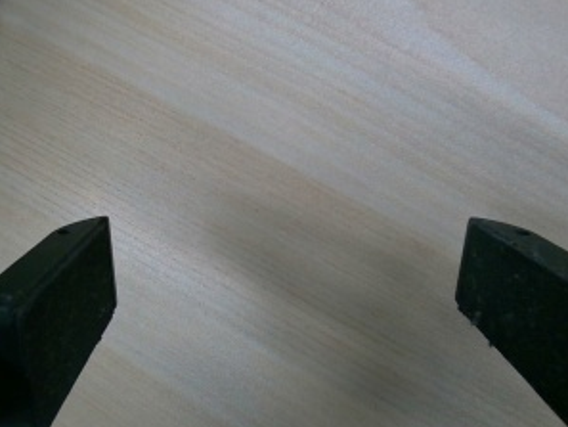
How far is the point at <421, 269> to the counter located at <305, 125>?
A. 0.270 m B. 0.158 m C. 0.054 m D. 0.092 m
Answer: C
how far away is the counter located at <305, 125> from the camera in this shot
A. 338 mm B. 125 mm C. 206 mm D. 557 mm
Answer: B
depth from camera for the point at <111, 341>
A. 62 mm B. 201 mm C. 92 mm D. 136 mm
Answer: D
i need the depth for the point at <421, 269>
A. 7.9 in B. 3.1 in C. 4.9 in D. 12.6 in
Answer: C
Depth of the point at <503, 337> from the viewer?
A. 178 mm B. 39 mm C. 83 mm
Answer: C
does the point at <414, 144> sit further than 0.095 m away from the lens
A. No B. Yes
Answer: B
